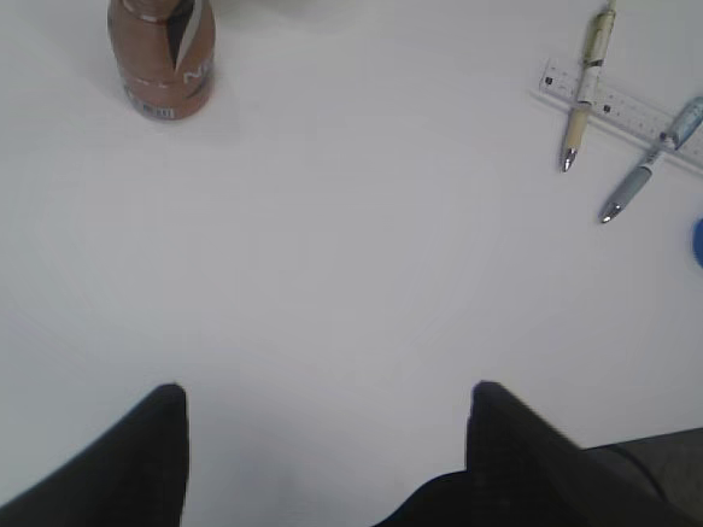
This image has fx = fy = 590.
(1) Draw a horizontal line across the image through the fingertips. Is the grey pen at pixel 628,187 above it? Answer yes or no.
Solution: Yes.
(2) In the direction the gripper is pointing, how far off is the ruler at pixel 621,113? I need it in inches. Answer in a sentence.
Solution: Along the tool axis, the ruler at pixel 621,113 sits beyond the tool tip by 15.0 inches.
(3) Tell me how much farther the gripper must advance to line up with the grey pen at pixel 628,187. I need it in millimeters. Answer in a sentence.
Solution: Ignoring sideways offset, the grey pen at pixel 628,187 is ahead of the fingertips along the tool axis by 349 millimeters.
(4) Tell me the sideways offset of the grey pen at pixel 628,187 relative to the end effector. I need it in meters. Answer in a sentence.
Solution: The lateral move that lines the hand up with the grey pen at pixel 628,187 is 0.232 meters right.
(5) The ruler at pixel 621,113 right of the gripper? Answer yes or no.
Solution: yes
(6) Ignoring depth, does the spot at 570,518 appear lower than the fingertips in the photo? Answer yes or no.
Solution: Yes.
